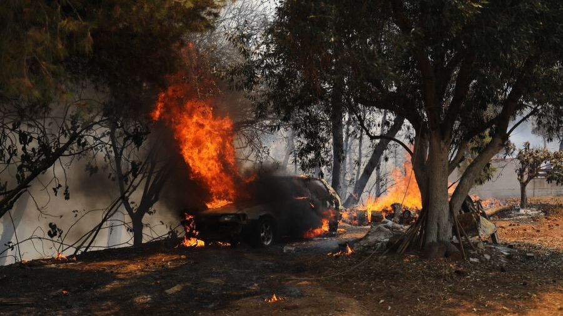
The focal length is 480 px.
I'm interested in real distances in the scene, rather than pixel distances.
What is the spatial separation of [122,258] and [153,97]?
166 inches

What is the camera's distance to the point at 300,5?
8164 mm

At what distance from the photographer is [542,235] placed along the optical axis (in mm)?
13383

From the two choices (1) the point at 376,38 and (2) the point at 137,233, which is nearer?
(1) the point at 376,38

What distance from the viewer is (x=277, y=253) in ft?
38.4

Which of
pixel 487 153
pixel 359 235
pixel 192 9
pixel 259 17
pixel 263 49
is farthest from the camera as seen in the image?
pixel 259 17

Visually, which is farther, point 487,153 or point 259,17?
point 259,17

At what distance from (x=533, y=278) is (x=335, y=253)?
13.7 ft

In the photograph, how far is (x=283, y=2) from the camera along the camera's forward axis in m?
9.48

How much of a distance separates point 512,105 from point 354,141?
229ft

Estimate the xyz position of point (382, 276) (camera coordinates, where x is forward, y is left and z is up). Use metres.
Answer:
(8.68, -1.81, -2.13)

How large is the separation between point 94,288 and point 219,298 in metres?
2.28

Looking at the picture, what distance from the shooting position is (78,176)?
18.5 meters

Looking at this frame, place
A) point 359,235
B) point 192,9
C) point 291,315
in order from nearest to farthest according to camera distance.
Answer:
point 291,315
point 192,9
point 359,235

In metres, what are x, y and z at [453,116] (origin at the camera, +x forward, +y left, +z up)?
(9.83, -3.48, 0.84)

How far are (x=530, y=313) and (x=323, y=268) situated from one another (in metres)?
4.25

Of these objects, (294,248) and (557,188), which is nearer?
(294,248)

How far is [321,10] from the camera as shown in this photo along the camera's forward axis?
25.8ft

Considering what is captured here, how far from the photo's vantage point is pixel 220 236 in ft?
38.3

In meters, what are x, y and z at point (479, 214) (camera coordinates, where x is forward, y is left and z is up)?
(10.64, -4.35, -1.25)

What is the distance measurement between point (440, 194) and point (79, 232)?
1637cm

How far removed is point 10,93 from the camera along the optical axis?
532cm

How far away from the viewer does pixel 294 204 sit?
13.4 meters
